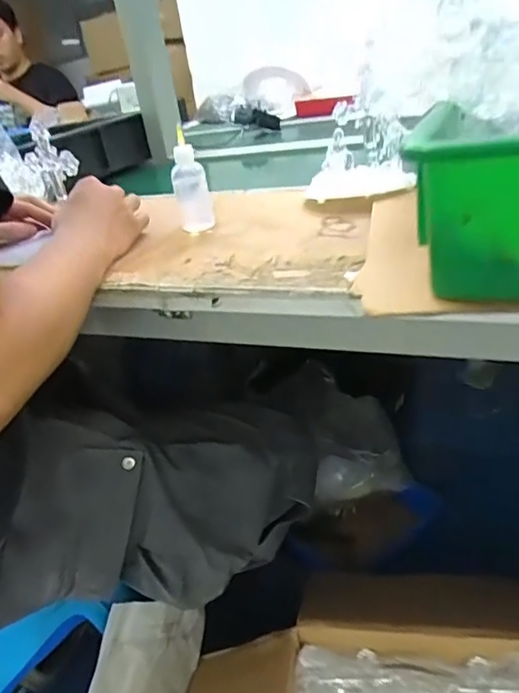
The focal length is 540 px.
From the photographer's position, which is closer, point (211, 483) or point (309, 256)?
point (309, 256)

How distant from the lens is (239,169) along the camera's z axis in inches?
45.86

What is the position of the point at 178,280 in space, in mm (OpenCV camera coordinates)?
(-71, -57, 472)

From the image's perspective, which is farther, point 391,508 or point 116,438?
point 391,508

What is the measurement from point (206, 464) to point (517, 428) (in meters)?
0.943

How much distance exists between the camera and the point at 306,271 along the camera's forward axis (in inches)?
17.52

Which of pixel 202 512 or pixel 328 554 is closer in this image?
pixel 202 512

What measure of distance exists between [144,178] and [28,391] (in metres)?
0.895

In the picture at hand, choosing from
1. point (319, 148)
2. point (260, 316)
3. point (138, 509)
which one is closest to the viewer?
point (260, 316)

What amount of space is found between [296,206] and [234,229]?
8.9cm

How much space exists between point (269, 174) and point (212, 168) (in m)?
0.135

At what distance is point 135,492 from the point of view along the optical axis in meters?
0.515

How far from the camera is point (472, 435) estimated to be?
129.0 cm

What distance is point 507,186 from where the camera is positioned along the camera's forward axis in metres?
0.268

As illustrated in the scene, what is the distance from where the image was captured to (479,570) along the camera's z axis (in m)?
1.236

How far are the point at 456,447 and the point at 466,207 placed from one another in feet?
3.722

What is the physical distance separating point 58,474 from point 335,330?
30.1cm

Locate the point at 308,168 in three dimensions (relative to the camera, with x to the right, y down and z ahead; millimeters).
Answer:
(97, -352, 1070)

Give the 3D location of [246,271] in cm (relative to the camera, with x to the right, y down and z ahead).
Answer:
(-1.2, -6.5, 47.2)

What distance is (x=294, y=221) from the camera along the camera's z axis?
1.919 ft

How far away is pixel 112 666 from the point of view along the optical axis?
0.591m

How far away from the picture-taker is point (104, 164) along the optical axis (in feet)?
3.479

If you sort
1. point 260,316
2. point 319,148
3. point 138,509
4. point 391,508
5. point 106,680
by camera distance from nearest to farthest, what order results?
point 260,316 → point 138,509 → point 106,680 → point 319,148 → point 391,508
